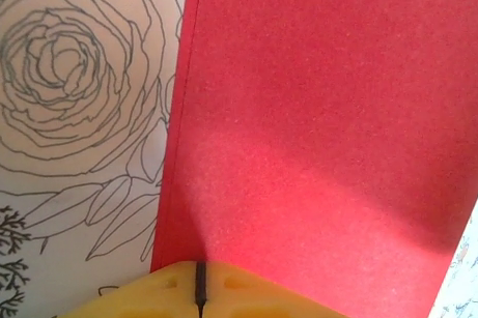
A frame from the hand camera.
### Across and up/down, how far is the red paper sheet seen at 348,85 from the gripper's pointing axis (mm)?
Aligning the claw with the red paper sheet seen at 348,85 in the gripper's frame takes 35 millimeters to the right and 40 millimeters up.

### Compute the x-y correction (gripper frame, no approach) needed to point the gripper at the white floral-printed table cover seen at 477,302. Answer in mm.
It's 221 millimeters to the right and 185 millimeters down in the gripper's frame.

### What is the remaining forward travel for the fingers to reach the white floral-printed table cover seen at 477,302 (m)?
0.155 meters in the pointing direction.

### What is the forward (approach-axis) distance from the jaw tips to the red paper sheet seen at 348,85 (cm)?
Something like 2.2 centimeters.

